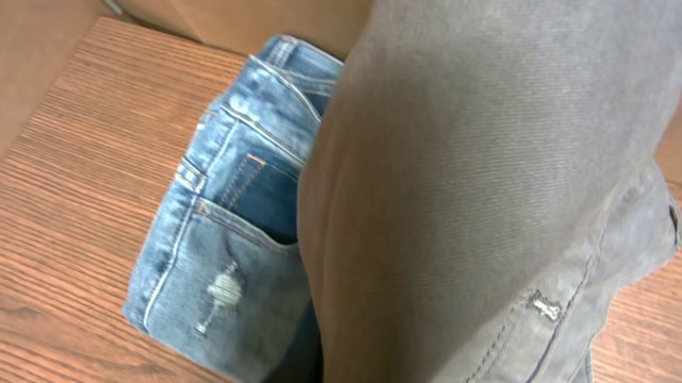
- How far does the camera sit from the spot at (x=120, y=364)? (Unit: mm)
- 247 mm
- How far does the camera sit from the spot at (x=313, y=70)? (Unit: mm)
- 240 mm
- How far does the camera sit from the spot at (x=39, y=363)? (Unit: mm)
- 250 mm
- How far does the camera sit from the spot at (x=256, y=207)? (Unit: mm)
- 224 mm
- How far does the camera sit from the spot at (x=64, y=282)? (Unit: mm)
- 264 mm
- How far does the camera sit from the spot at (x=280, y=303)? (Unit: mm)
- 209 mm
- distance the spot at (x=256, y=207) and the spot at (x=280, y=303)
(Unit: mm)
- 62 mm
